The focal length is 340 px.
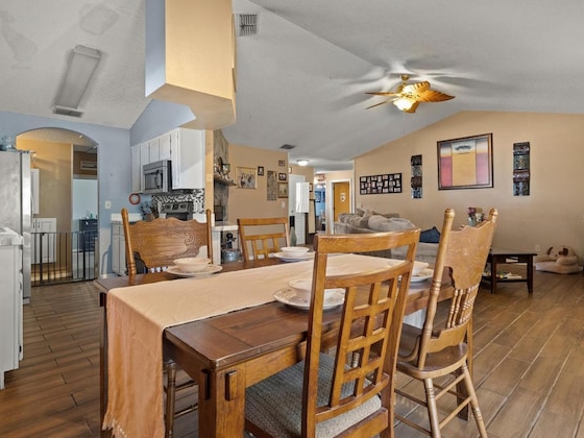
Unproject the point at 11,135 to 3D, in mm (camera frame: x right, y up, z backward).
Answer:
(-3607, 1080, -4280)

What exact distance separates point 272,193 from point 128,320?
21.3 ft

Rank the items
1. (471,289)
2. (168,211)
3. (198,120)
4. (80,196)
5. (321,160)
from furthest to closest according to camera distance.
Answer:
(321,160)
(80,196)
(168,211)
(198,120)
(471,289)

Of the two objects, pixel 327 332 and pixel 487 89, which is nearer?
pixel 327 332

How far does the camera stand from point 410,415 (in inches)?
68.4

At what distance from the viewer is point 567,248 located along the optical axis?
5.59 m

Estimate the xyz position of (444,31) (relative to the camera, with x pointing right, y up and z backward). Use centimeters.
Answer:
(138, 170, -308)

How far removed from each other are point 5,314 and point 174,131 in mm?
2783

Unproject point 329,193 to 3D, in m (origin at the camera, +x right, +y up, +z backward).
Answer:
(1.23, 0.85, -11.31)

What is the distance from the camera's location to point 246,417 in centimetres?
100

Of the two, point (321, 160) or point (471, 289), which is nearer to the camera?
point (471, 289)

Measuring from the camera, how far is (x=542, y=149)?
19.8ft

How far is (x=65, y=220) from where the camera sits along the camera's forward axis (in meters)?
6.53

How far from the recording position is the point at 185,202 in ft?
14.8

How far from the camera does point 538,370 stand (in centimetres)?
219

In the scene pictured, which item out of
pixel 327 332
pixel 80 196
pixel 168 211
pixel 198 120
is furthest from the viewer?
pixel 80 196

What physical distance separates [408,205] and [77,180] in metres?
7.17

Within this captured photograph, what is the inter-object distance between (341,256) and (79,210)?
6.52 m

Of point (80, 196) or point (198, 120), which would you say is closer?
point (198, 120)

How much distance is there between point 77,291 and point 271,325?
4277mm

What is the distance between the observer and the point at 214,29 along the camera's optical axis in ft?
8.60

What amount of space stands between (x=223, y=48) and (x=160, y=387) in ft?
8.28

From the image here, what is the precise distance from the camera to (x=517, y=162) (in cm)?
636
